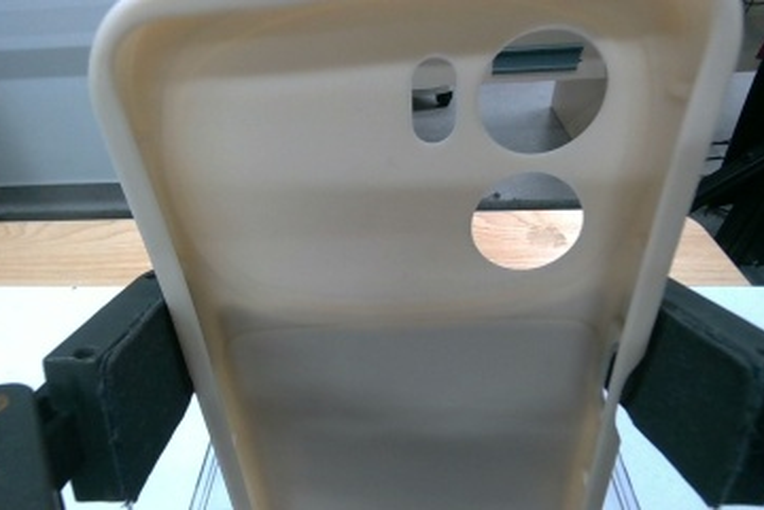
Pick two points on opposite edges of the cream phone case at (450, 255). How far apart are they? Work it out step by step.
Actual size ≈ 7.7 cm
Edges: (151, 255), (671, 255)
Apparent size = 671 − 151 = 520 px
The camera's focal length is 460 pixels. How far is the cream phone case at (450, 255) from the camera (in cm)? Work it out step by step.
Distance from the camera = focal length × actual size / apparent size = 460 × 7.7 / 520 = 6.8 cm
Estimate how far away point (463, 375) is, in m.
0.081
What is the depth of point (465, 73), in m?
0.061
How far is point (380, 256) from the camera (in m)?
0.073
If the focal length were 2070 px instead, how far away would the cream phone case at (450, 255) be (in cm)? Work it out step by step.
Distance from the camera = focal length × actual size / apparent size = 2070 × 7.7 / 520 = 30.7 cm
